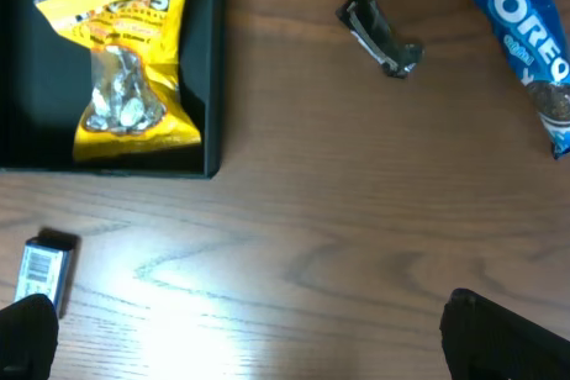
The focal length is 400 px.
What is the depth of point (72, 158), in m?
0.366
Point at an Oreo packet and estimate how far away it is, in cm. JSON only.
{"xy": [545, 59], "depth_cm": 32.1}
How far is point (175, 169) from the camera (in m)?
0.356
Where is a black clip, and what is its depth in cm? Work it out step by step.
Location: (379, 35)
Edge pixels: (347, 0), (413, 69)
Apparent span = √((413 − 347)² + (69 − 0)²) = 95 px
Actual span ≈ 8.2 cm
Distance from the camera = focal length × actual span ÷ apparent span = 400 × 8.2 ÷ 95 = 34.5 cm
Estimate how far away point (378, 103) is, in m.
0.363
